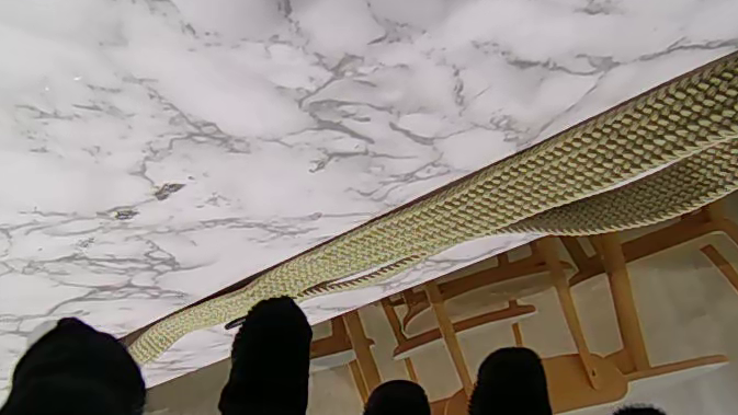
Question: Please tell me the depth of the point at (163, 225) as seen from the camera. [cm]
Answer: Estimated at 27.3 cm.

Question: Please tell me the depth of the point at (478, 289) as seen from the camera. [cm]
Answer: Estimated at 63.4 cm.

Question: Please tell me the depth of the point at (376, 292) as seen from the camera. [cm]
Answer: Estimated at 47.1 cm.

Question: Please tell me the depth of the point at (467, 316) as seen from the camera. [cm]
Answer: Estimated at 62.7 cm.

